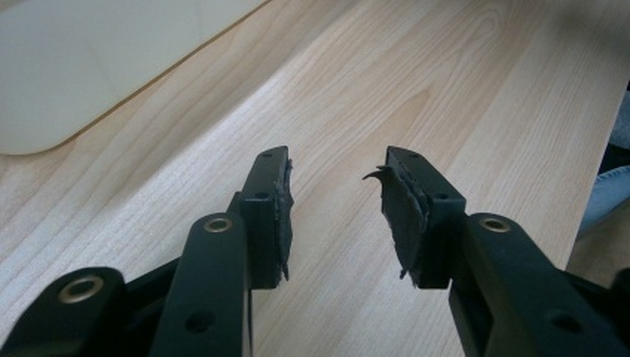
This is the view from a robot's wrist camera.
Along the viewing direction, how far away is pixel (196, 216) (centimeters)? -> Maybe 15.4 centimeters.
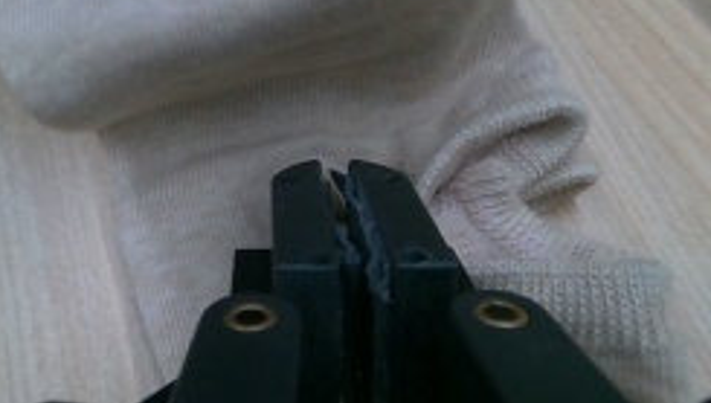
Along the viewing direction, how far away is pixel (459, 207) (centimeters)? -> Maybe 10.1 centimeters.
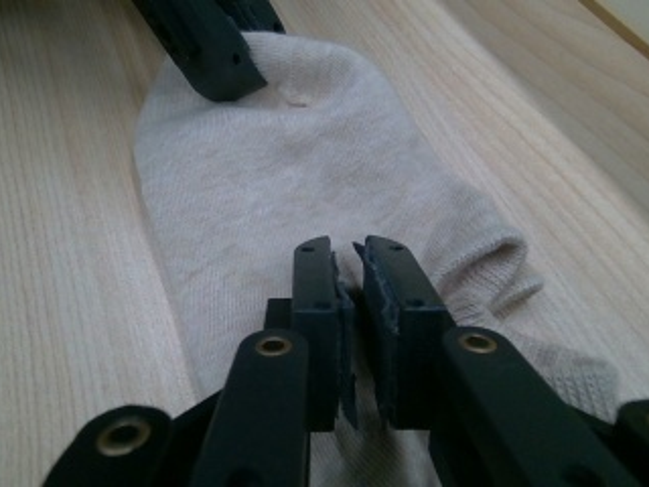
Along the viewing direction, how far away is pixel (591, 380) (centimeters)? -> Maybe 8.9 centimeters.
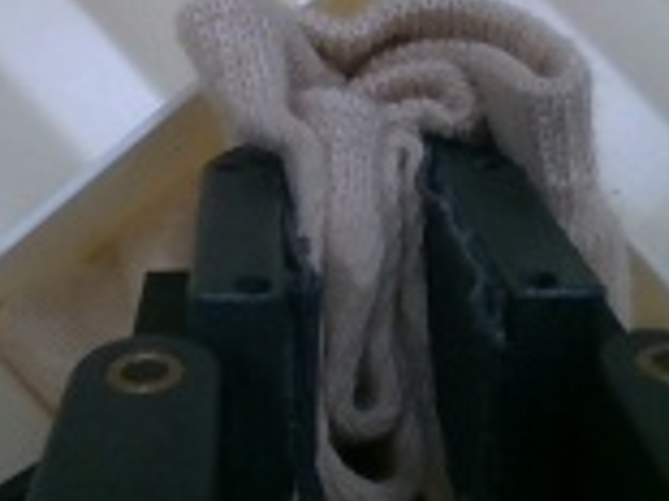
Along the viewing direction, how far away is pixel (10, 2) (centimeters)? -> Maybe 14.8 centimeters.
